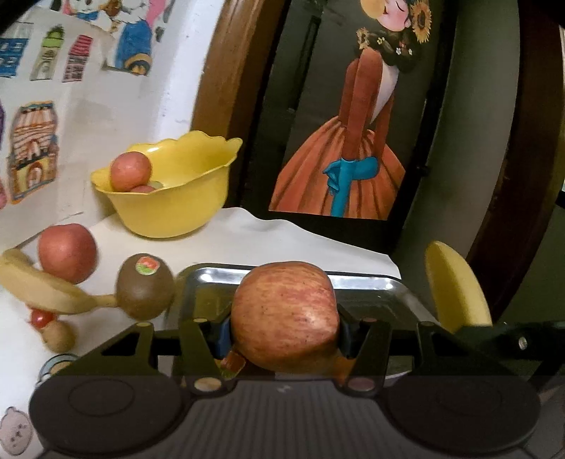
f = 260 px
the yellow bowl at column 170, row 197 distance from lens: 272 mm
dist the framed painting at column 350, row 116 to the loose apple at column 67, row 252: 845 mm
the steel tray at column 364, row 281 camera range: 350 mm
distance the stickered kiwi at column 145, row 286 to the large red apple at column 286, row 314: 146 mm
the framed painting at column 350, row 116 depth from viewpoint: 776 mm
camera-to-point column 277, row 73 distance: 607 mm
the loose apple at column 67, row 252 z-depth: 190 mm
